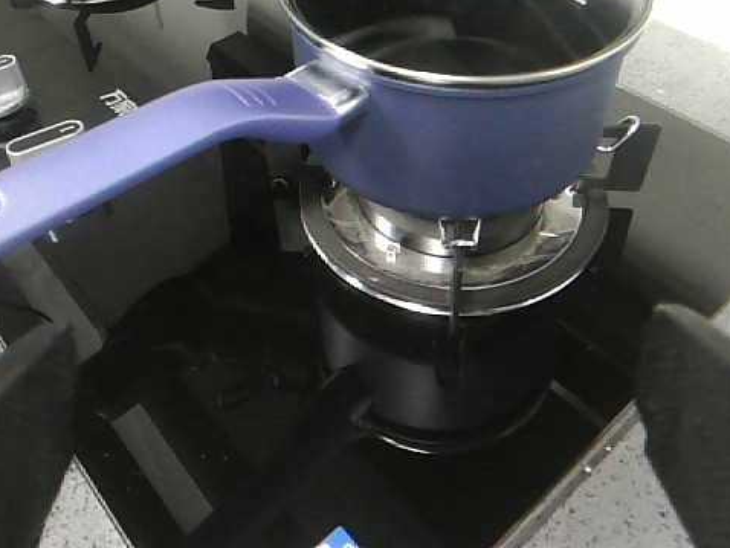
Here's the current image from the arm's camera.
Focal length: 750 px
Question: I want to know the distance between the gripper fingertips and the pot at (481, 119). Answer in centimetres. Leave out the unit.
Answer: 19.7

